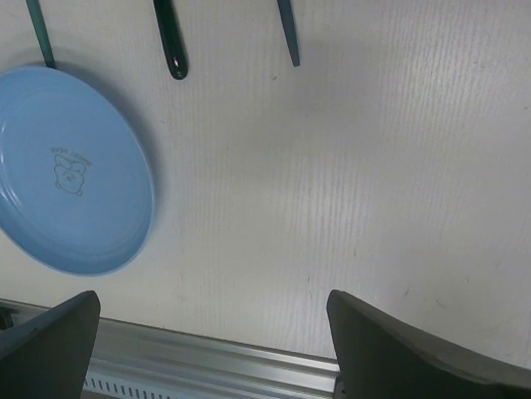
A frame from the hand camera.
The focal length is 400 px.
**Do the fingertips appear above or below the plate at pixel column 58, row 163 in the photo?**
below

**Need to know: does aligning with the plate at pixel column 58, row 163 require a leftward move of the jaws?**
yes

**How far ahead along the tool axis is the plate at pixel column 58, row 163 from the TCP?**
22.4 cm

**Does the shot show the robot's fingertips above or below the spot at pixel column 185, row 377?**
above

